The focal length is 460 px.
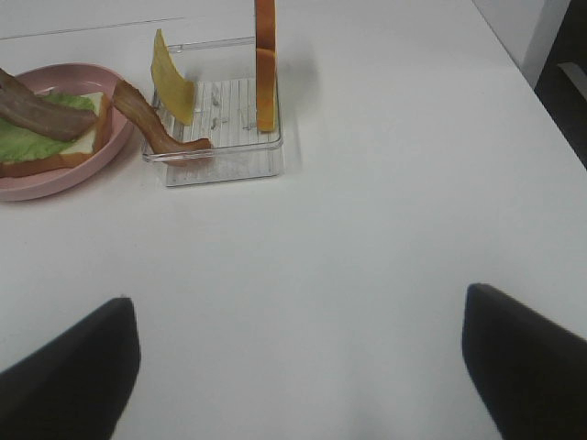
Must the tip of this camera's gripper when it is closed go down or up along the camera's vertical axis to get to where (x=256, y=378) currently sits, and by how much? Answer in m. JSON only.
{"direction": "down", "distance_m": 0.096}

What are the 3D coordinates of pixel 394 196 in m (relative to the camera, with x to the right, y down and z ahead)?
(0.096, -0.006, 0.435)

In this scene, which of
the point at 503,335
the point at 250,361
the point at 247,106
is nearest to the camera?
the point at 503,335

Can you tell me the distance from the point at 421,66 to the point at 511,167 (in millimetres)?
182

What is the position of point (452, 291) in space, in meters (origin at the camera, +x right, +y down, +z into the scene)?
(0.127, 0.070, 0.368)

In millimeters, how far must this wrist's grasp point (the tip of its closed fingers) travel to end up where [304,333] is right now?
244

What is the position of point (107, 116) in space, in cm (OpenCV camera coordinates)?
(-21.2, -9.8, 52.6)

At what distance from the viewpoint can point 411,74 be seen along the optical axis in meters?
0.552

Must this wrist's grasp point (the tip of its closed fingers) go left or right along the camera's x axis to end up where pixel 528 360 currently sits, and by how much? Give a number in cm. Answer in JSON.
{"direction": "right", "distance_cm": 4.6}

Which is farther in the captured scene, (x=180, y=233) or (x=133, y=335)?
(x=180, y=233)

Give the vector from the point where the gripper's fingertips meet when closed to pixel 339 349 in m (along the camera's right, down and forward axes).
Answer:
(0.034, 0.078, 0.224)

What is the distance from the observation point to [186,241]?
0.420 meters

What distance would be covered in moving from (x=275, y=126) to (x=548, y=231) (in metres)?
0.281

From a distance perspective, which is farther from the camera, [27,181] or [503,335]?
[27,181]

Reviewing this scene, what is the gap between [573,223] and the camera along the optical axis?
40.1 cm

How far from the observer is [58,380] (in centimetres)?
8.3

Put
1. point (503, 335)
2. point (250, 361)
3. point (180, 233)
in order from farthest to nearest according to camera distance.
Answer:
point (180, 233), point (250, 361), point (503, 335)

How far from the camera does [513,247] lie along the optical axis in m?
0.390

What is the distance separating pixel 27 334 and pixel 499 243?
39.7cm

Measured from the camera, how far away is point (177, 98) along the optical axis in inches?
20.54

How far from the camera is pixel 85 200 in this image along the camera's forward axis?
0.462 meters

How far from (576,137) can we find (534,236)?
53.95 inches

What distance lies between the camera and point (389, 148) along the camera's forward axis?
0.477 meters

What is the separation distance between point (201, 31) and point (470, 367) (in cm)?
63.0

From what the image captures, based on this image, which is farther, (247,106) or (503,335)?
(247,106)

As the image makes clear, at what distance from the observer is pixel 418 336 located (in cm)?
34.6

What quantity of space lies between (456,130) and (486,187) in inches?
3.20
